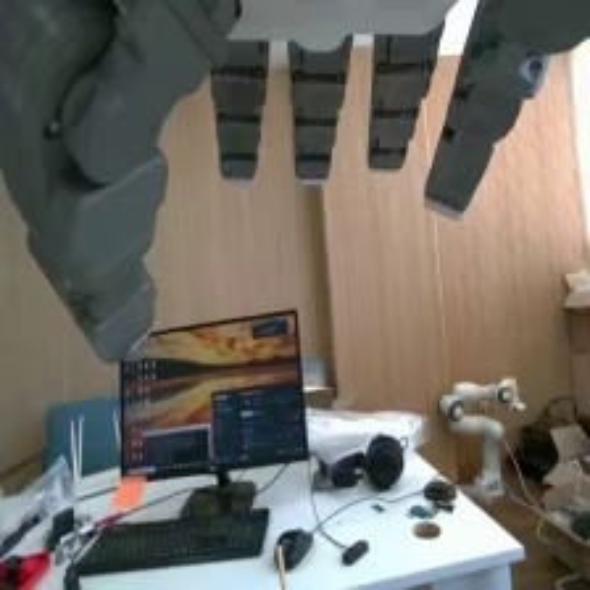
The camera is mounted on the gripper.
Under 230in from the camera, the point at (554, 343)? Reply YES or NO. YES
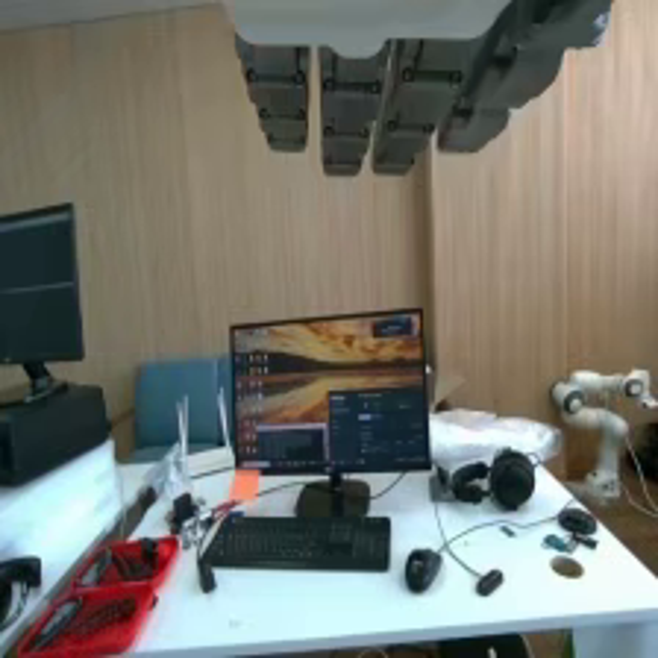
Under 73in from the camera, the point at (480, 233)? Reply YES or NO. NO
